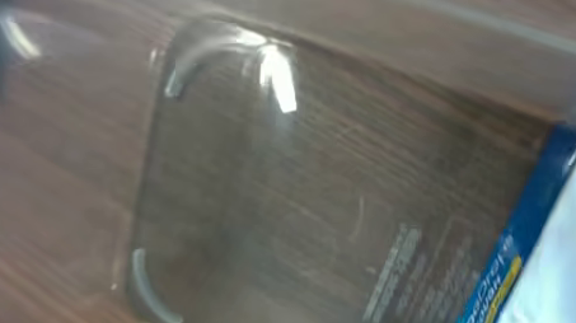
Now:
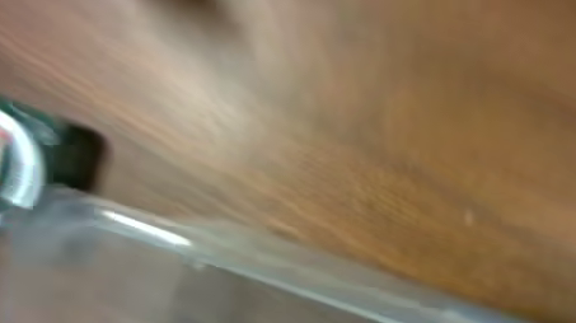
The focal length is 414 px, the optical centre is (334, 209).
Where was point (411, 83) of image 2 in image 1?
out of view
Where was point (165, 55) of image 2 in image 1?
out of view
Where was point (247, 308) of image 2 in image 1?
[247, 164]
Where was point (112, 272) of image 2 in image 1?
[47, 108]
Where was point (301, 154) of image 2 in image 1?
out of view
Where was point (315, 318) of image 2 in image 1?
[360, 182]
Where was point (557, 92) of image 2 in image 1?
out of view
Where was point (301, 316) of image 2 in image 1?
[336, 178]
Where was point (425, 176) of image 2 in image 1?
out of view
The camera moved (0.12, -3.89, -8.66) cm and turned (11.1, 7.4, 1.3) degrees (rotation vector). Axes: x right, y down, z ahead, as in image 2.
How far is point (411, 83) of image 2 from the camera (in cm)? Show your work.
Same point in image 1: out of view, so can't triangulate
Depth ≈ 20.0 cm
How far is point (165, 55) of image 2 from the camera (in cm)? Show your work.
Same point in image 1: out of view, so can't triangulate
Depth ≈ 21.0 cm
